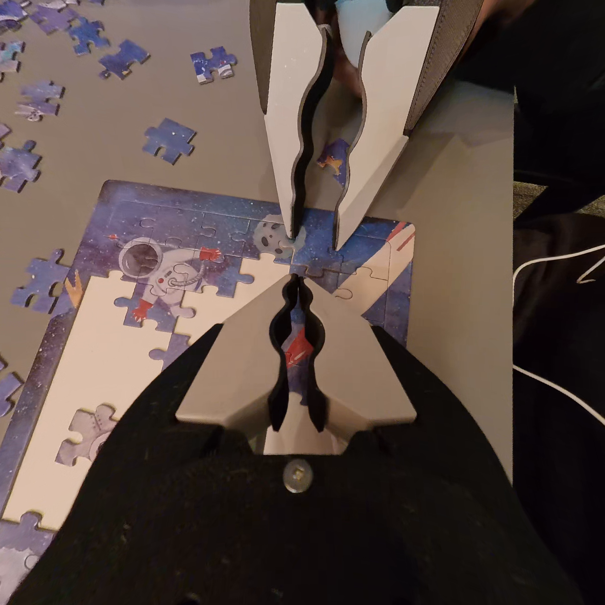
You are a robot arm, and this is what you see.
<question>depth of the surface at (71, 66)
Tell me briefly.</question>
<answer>Its depth is about 20.1 cm.</answer>
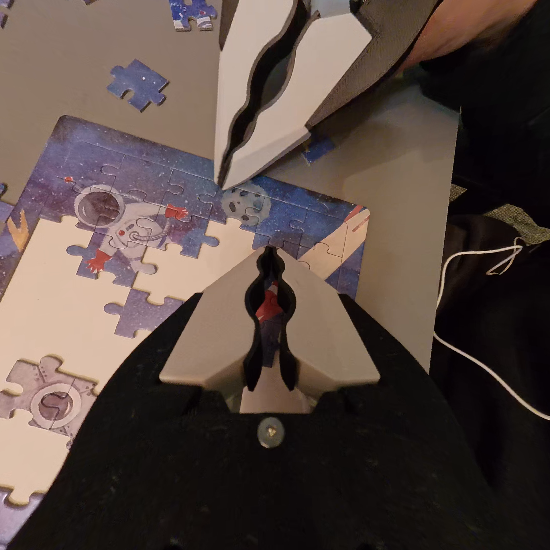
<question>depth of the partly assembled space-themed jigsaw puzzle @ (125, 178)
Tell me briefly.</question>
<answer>Its depth is about 14.8 cm.</answer>
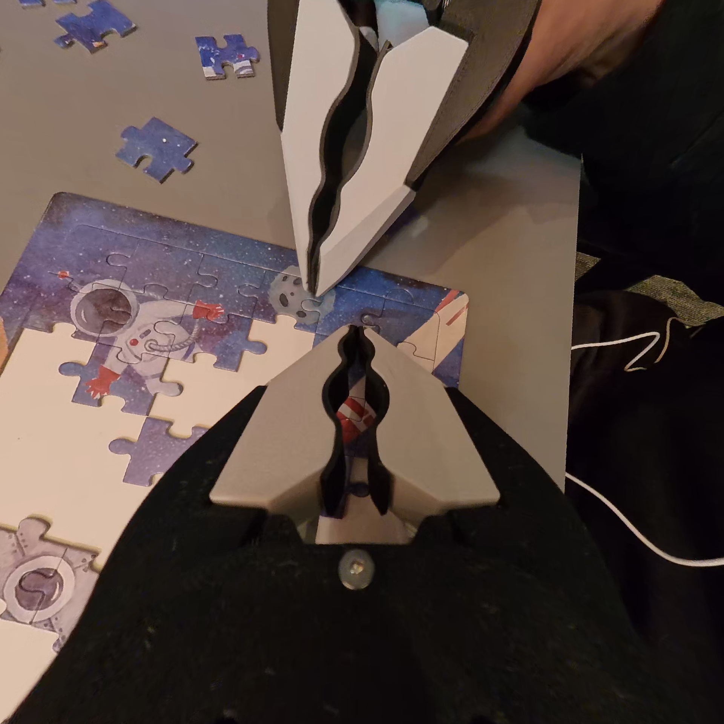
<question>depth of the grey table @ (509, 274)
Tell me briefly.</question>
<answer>Its depth is about 17.6 cm.</answer>
